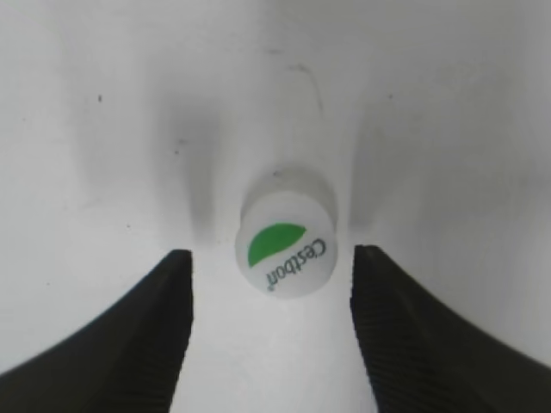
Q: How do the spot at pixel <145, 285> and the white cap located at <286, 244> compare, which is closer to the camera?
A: The spot at pixel <145, 285>, it seems.
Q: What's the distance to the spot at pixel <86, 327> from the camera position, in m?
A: That's 0.080 metres.
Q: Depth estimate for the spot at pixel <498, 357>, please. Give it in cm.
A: Around 6.9 centimetres.
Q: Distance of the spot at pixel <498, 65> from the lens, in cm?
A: Depth: 11.0 centimetres.
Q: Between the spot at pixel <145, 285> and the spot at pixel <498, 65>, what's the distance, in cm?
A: approx 10.3 centimetres
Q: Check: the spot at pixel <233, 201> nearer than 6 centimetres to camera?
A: no
